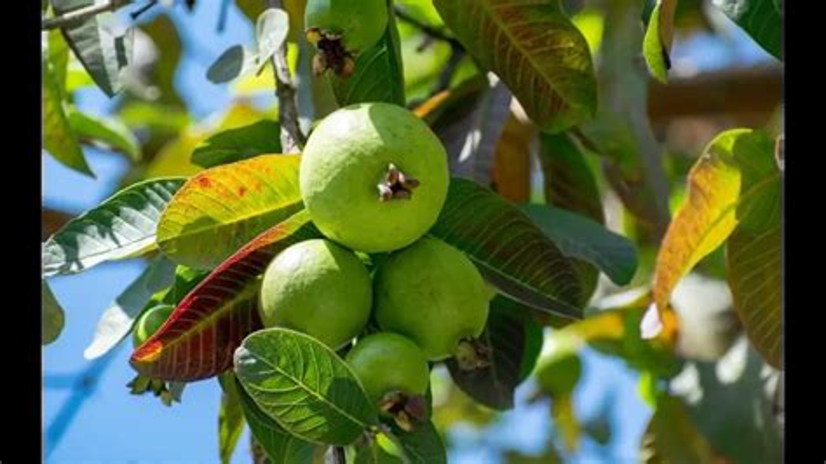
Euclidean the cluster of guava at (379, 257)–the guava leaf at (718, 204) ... 231 mm
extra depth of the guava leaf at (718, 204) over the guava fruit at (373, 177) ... 205 mm
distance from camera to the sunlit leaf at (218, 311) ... 1085 mm
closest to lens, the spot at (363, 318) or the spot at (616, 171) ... the spot at (363, 318)
